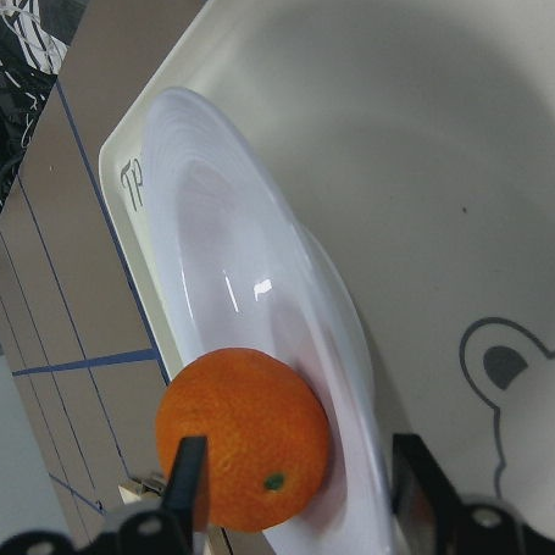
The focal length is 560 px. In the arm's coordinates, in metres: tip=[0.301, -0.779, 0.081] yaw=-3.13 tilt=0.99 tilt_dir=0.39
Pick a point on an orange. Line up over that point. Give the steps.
Orange: pixel (238, 397)
Where the gripper would land: (350, 440)
Gap right in the picture ≈ -0.039 m
Gap up in the picture ≈ -0.001 m
Picture right, in the arm's axes = (cos(yaw), sin(yaw)) = (cos(-3.13), sin(-3.13)) = (-1.000, -0.012)
Picture up, in the arm's axes = (-sin(yaw), cos(yaw)) = (0.012, -1.000)
Move = gap right · picture right + gap up · picture up = -0.039 · (-1.000, -0.012) + (-0.001) · (0.012, -1.000) = (0.039, 0.001) m
Goal = tip + move = (0.301, -0.779) + (0.039, 0.001) = (0.340, -0.778) m
Length of the move = √(0.039² + 0.001²) = 0.039 m
Lined up before the move (within 0.02 m)? 0.039 ≥ 0.02, so no
